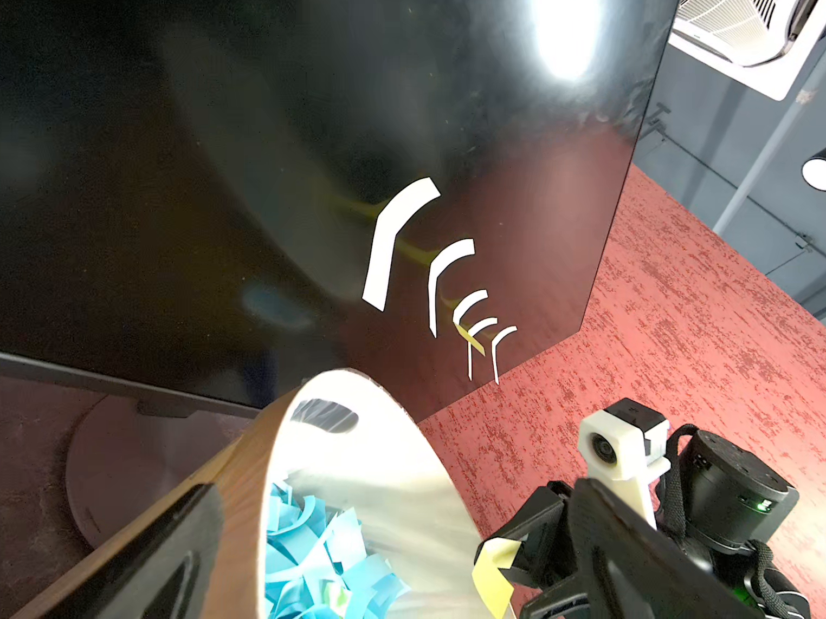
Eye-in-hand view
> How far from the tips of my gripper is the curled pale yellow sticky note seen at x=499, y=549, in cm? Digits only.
20.1
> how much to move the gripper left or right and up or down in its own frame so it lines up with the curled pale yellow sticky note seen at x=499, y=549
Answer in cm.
6.9 to the right and 16.9 down
